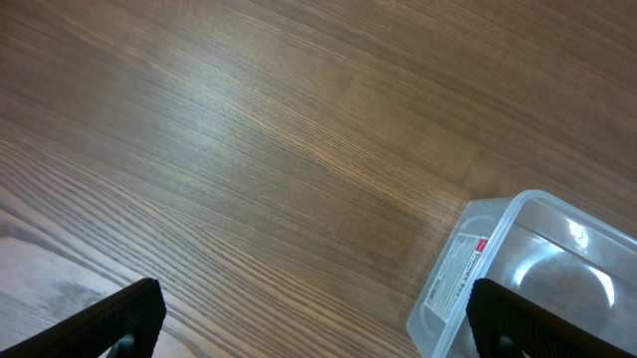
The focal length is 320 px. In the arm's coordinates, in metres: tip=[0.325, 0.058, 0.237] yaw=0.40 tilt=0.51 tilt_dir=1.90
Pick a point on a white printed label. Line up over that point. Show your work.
White printed label: pixel (468, 247)
Spot straight below the gripper: (307, 223)
Error right in the image ≈ 0.153 m
Error up in the image ≈ -0.017 m
Image right, in the arm's axes = (cos(yaw), sin(yaw)) = (cos(0.40), sin(0.40)) = (0.921, 0.389)
Image up, in the arm's axes = (-sin(yaw), cos(yaw)) = (-0.389, 0.921)
Move = error right × image right + error up × image up = 0.153 × (0.921, 0.389) + (-0.017) × (-0.389, 0.921) = (0.148, 0.044) m
Target = tip + move = (0.325, 0.058) + (0.148, 0.044) = (0.473, 0.102) m
Distance to move = √(0.148² + 0.044²) = 0.154 m
Already lined up (within 0.02 m)? 0.154 ≥ 0.02, so no
